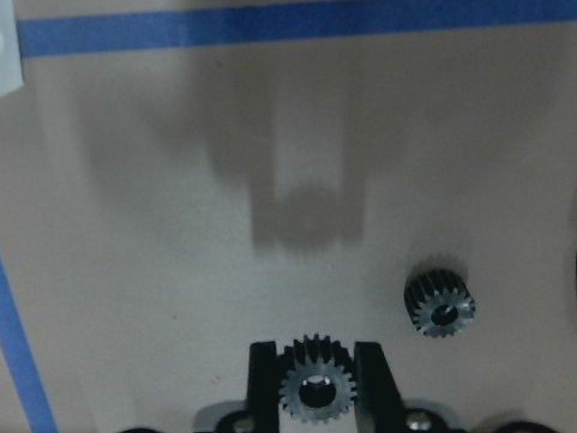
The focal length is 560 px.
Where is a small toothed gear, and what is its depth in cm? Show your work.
Location: (318, 388)
Edge pixels: (282, 378), (353, 378)
Size in the image = 353 - 282 = 71 px
Actual size ~ 1.7 cm
Depth = focal length * actual size / size in the image = 560 * 1.7 / 71 = 13.4 cm
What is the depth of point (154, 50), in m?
0.153
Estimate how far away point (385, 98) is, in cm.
16.3
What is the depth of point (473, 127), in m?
0.169
